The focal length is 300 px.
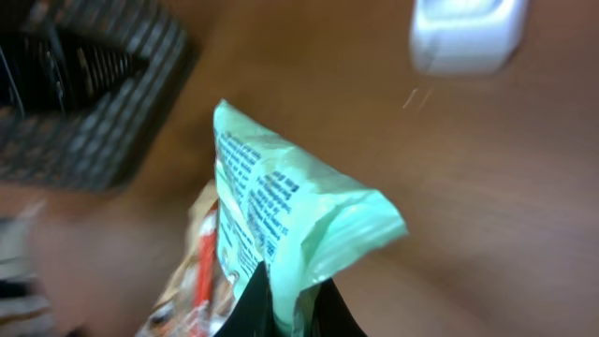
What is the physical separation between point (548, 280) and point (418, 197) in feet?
0.40

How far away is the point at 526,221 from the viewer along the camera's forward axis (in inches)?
10.51

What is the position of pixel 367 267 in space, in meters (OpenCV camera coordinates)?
(0.074, 0.106, 0.320)

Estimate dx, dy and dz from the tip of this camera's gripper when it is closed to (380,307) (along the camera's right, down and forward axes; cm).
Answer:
(8.3, 10.5, 20.7)

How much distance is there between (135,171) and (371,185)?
0.46 m

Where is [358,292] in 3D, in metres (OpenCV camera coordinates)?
(0.064, 0.131, 0.316)

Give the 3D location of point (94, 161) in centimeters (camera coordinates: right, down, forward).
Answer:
(-34.1, -0.9, 50.5)

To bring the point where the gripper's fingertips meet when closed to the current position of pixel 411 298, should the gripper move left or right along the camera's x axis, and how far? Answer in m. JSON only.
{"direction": "right", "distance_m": 0.110}

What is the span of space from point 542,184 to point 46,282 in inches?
33.04

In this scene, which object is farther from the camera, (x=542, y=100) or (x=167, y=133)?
(x=167, y=133)

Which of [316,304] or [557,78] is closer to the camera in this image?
[316,304]

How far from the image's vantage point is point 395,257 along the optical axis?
310mm

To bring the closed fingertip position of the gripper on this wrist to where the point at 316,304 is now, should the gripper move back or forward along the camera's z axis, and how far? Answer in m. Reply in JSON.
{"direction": "back", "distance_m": 0.027}

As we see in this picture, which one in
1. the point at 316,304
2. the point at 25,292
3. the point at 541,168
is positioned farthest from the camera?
the point at 25,292

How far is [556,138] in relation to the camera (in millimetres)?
276

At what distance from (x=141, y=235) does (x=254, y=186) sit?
19.88 inches

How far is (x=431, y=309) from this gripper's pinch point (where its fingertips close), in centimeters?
24.4

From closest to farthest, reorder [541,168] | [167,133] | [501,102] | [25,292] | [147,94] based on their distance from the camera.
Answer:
1. [541,168]
2. [501,102]
3. [147,94]
4. [167,133]
5. [25,292]

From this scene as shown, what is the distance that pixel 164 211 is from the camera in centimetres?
50.7

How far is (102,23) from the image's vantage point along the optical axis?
0.44 m

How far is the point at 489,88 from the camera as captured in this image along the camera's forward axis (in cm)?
32.0

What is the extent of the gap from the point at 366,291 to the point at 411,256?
5.9cm

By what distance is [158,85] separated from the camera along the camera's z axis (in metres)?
0.54

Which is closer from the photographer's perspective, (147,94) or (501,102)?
(501,102)

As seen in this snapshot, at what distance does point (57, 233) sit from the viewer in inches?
25.89

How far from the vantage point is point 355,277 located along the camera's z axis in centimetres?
32.3

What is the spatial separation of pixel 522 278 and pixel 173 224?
0.45 m
